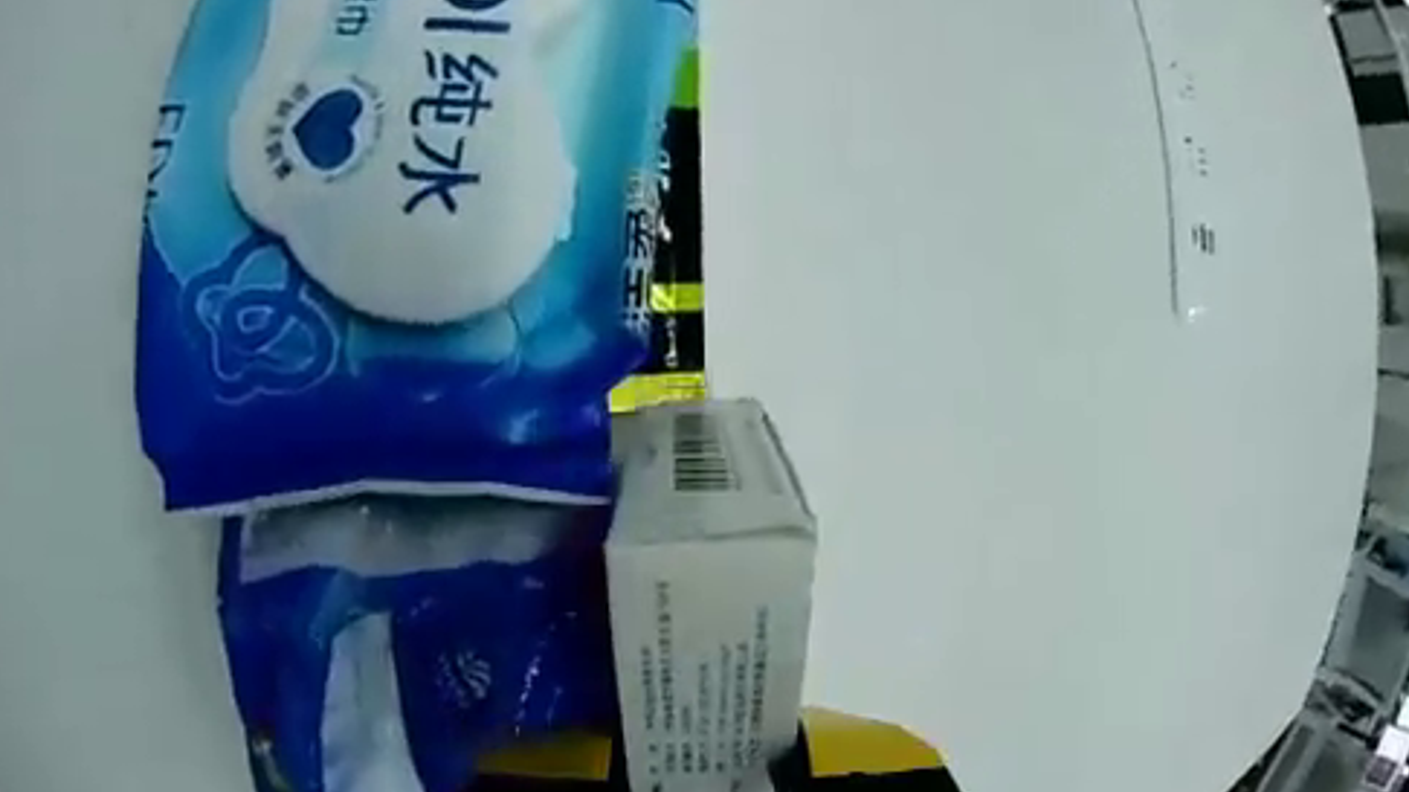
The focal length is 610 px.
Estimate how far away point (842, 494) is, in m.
0.17
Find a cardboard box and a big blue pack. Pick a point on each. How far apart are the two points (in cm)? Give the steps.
Cardboard box: pixel (714, 523), depth ≈ 8.3 cm
Big blue pack: pixel (404, 195), depth ≈ 9.6 cm
Gap in the image plane ≈ 8.0 cm
Depth gap = 9.6 - 8.3 = 1.3 cm
Straight-line distance = sqrt(gap in the image plane^2 + depth gap^2) = sqrt(8.0^2 + 1.3^2) = 8.1 cm
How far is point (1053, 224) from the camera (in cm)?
18.2
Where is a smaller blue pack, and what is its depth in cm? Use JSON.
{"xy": [404, 633], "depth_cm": 9.6}
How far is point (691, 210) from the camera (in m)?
0.14
